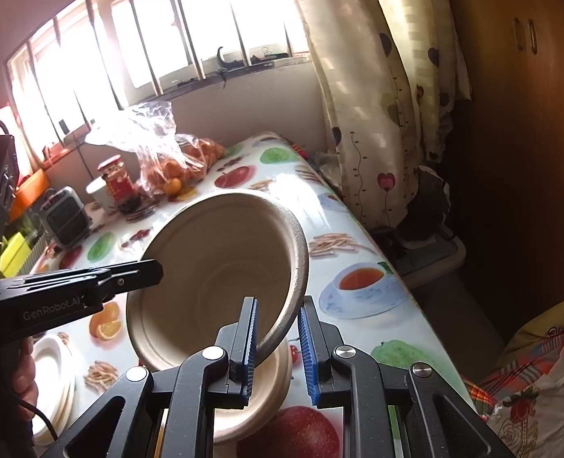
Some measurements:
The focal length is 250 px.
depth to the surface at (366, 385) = 6 centimeters
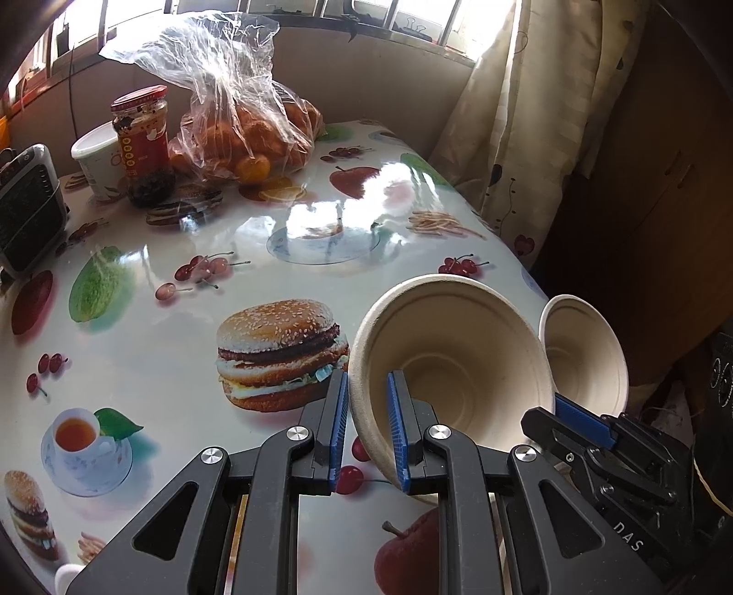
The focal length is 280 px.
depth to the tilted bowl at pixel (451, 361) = 18 centimeters
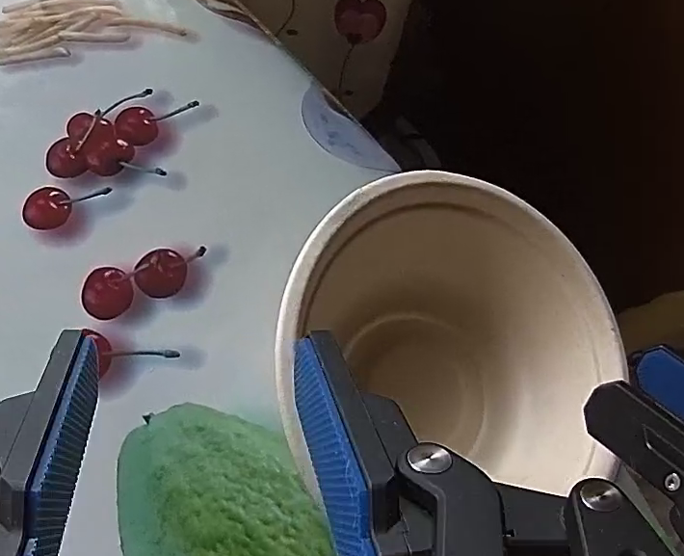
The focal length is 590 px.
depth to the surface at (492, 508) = 8 centimeters
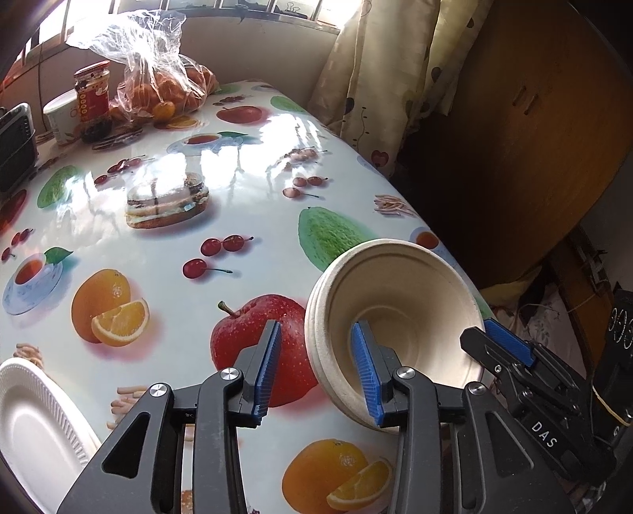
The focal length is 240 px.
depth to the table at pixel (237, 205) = 23 centimeters
